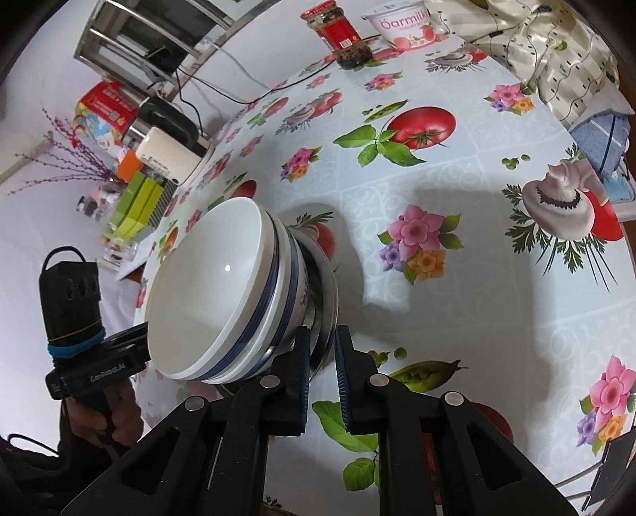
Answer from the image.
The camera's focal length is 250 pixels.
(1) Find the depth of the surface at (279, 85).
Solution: About 18.7 inches
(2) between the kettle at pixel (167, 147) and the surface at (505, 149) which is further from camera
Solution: The kettle at pixel (167, 147)
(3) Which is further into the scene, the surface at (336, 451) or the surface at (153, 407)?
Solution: The surface at (153, 407)
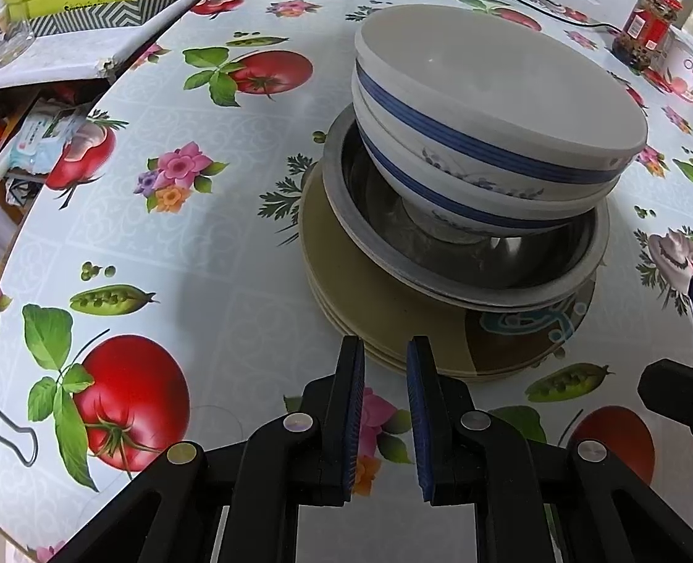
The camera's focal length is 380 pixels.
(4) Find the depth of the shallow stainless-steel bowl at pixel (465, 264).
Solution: About 6.7 inches
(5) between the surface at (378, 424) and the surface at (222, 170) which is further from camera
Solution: The surface at (222, 170)
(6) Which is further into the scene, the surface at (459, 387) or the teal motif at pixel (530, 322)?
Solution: The teal motif at pixel (530, 322)
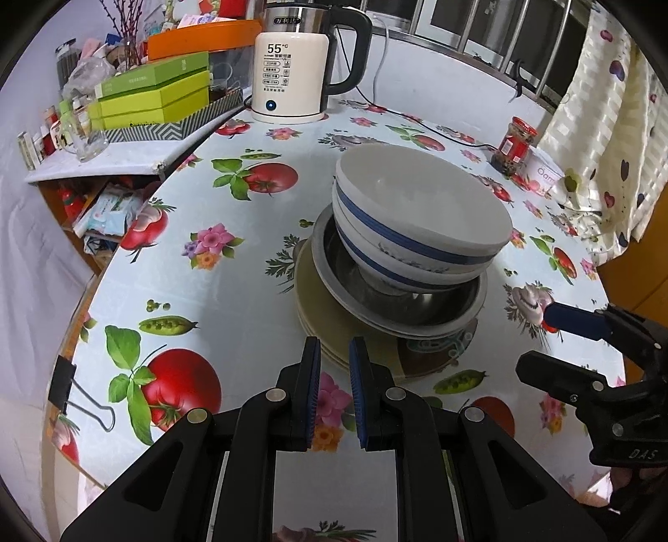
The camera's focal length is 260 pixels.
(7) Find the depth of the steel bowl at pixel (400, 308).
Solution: About 7.4 inches
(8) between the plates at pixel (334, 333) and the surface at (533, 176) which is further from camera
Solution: The surface at (533, 176)
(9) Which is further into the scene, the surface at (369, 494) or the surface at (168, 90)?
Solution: The surface at (168, 90)
